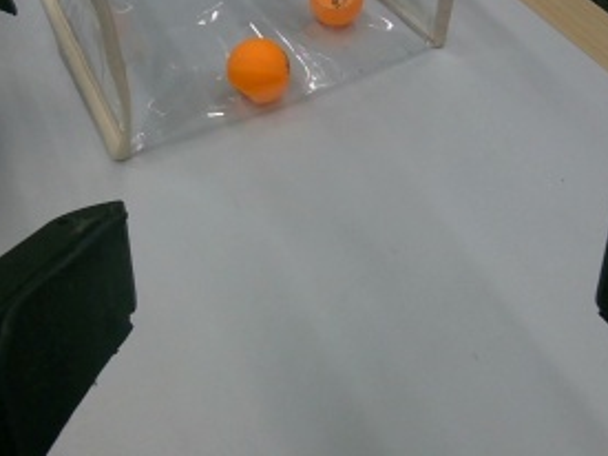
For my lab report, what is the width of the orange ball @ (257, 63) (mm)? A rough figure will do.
For the orange ball @ (257, 63), the width is 37 mm.
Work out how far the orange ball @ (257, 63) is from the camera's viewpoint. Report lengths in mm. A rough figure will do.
The camera is separated from the orange ball @ (257, 63) by 292 mm.
